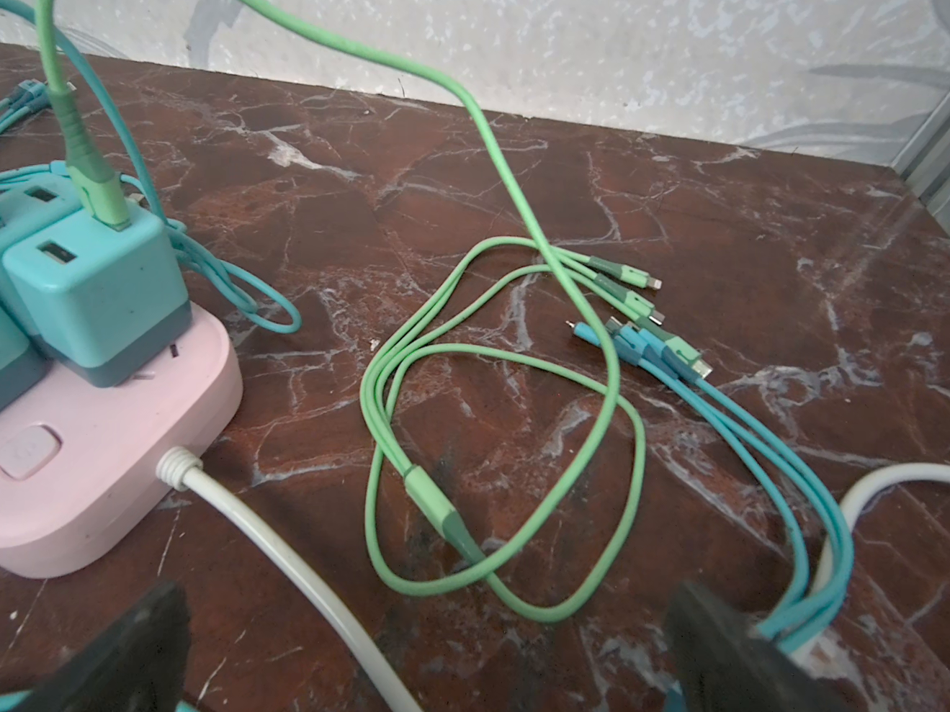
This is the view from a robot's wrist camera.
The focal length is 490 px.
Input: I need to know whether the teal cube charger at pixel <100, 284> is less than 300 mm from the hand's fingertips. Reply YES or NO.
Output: YES
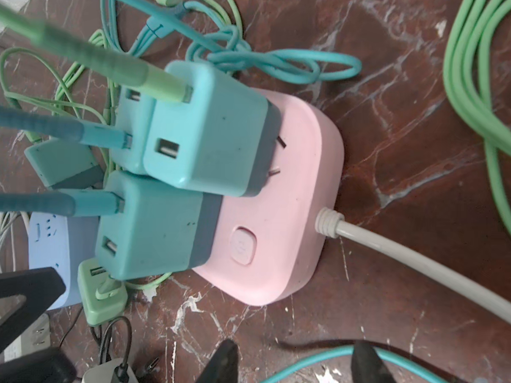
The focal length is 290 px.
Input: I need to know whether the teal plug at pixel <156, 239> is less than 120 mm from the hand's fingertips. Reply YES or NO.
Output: YES
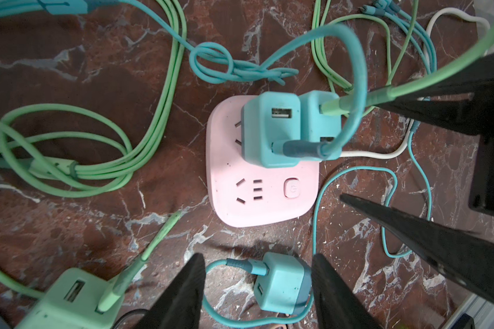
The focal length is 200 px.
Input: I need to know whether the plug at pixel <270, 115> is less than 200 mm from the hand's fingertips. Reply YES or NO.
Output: YES
